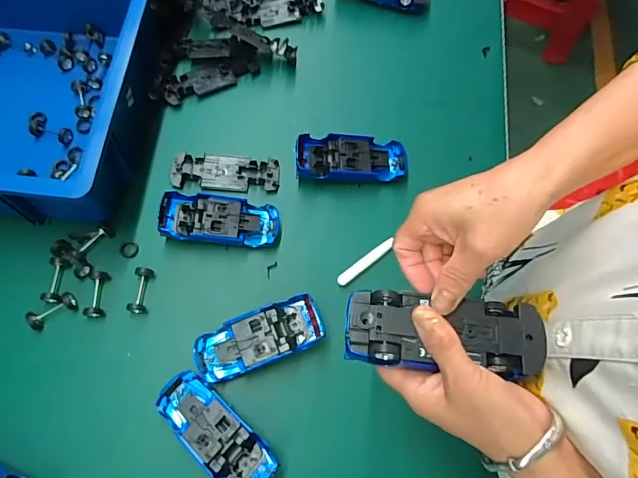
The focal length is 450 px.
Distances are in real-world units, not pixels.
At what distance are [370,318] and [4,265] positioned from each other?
431mm

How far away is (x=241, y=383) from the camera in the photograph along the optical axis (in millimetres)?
460

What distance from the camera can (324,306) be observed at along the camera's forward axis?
19.46 inches

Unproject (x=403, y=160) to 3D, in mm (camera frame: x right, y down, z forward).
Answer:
(99, -94, 551)

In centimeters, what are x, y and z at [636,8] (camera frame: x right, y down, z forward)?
(125.3, -91.5, 190.6)

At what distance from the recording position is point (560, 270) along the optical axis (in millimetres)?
337

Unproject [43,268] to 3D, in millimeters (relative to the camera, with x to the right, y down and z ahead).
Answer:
(-310, 33, 485)

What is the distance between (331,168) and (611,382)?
0.338 m

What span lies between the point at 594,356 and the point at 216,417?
12.23 inches

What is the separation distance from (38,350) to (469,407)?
1.413 ft

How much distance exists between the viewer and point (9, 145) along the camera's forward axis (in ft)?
1.807

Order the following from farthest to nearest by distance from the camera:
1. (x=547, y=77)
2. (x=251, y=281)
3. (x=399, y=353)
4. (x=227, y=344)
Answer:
(x=547, y=77) > (x=251, y=281) > (x=227, y=344) > (x=399, y=353)

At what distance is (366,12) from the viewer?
669 mm

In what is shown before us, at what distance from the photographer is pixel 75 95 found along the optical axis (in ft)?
1.866

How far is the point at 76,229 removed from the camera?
19.92 inches

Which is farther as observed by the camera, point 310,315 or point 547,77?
point 547,77

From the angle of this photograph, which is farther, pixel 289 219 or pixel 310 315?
pixel 289 219

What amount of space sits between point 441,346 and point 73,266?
1.311 feet

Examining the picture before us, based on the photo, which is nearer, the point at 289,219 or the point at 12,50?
the point at 289,219

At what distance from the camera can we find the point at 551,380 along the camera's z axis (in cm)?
31.1

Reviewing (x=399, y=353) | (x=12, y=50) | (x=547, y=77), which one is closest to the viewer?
(x=399, y=353)

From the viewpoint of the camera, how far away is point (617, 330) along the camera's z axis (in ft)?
0.869

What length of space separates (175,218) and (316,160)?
177mm
